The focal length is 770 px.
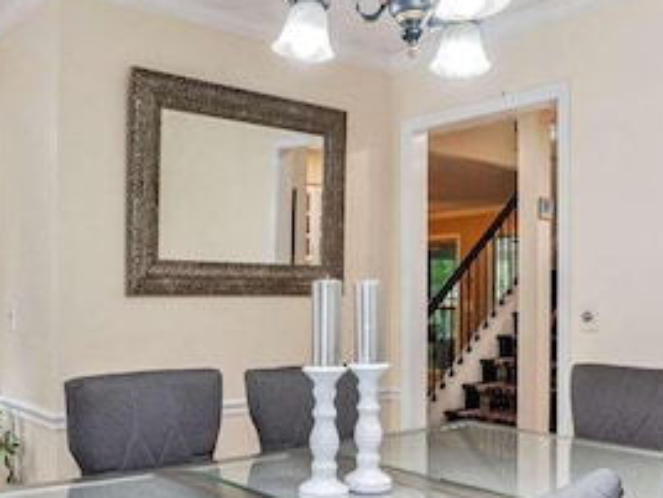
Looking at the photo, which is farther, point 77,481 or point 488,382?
point 488,382

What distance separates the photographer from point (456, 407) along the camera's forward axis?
6.34 meters

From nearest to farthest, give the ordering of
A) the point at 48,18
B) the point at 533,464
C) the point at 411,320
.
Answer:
1. the point at 533,464
2. the point at 48,18
3. the point at 411,320

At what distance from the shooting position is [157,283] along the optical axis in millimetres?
3237

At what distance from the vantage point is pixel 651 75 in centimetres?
316

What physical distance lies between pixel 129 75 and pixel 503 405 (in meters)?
4.09

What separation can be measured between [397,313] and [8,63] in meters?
2.29

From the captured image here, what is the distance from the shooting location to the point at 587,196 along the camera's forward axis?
3327mm

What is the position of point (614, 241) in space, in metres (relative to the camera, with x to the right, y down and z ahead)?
(1.13, -0.02, 3.24)

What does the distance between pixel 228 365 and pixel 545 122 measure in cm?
263

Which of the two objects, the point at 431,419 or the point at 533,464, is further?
the point at 431,419

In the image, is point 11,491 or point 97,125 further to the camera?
point 97,125

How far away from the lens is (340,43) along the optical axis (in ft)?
12.7

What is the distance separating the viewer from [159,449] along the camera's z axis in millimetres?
2265

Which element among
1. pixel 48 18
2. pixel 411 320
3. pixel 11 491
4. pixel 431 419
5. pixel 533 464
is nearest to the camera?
pixel 11 491

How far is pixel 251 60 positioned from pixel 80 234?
120cm

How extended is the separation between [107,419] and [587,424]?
1.61 metres

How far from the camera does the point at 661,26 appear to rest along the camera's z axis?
3.14m

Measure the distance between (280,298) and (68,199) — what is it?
116cm

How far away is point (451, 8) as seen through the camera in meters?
1.64

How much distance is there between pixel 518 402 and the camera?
5.36m

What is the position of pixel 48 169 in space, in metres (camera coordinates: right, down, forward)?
(-1.16, -0.32, 3.04)

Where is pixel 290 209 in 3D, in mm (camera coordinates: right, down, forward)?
(-212, -188, 3765)
